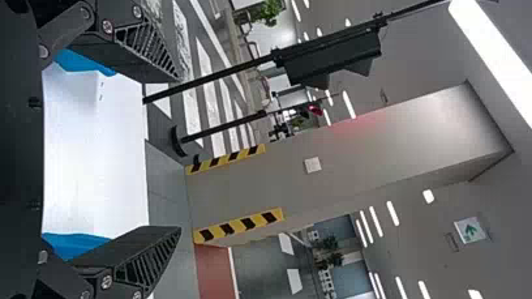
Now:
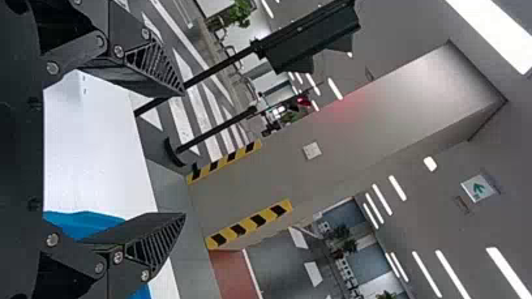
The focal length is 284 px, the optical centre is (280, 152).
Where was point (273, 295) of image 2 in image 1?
[250, 297]
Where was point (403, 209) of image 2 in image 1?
[394, 234]
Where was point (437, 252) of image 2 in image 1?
[420, 283]
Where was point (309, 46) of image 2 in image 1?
[328, 63]
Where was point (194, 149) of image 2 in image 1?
[199, 141]
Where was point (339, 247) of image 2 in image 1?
[325, 258]
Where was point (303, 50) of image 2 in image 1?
[320, 66]
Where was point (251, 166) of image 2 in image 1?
[251, 169]
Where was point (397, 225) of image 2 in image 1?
[385, 248]
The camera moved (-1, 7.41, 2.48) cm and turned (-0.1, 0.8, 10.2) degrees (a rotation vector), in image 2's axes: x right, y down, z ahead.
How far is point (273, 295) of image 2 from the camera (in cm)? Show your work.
In image 1: (250, 297)
Lens distortion: small
Corrected for the turn = (250, 297) rotated by (0.1, -0.8, -10.2) degrees = (272, 300)
Disparity in y = 300 − 295 = 5 px, too small to triangulate
Depth ≈ 345.2 cm
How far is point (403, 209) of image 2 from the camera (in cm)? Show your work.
In image 1: (394, 234)
Lens distortion: small
Corrected for the turn = (394, 234) rotated by (0.1, -0.8, -10.2) degrees = (402, 212)
Disparity in y = 212 − 209 = 3 px, too small to triangulate
Depth ≈ 670.3 cm
